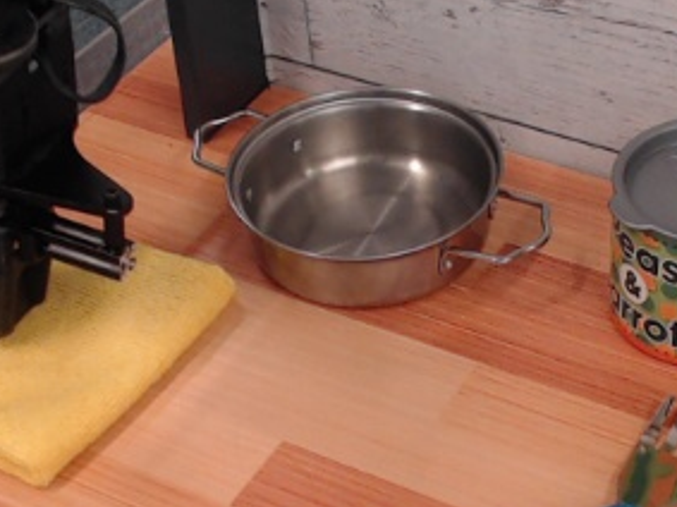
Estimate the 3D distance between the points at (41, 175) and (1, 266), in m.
0.035
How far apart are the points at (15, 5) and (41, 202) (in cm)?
6.7
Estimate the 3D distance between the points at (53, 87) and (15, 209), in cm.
4.1
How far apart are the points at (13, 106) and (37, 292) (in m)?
0.083
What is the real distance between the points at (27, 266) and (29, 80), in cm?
6.2
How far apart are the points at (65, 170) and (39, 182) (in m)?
0.010
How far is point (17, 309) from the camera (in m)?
0.486
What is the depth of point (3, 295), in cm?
48.1
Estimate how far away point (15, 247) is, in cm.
46.5
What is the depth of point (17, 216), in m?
0.466
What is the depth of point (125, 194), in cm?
45.9
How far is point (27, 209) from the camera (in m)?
0.464
